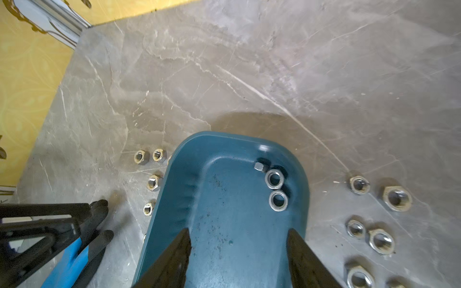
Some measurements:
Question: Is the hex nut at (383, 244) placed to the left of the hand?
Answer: no

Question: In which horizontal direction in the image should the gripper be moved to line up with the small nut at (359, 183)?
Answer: right

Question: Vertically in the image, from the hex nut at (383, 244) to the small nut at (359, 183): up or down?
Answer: up

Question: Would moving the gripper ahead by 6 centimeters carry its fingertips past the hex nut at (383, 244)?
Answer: yes

